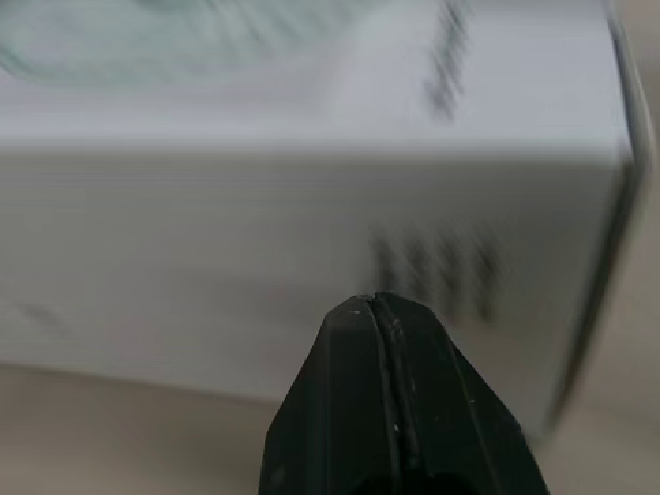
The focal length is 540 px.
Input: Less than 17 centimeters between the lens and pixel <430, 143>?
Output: Yes.
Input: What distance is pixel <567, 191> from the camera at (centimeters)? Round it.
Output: 8 centimeters.
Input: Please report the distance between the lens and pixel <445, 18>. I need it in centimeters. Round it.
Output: 11 centimeters.
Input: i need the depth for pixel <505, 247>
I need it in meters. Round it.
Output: 0.09 meters.
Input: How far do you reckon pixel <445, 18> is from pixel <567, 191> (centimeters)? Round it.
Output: 5 centimeters.
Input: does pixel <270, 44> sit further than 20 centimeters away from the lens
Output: No.
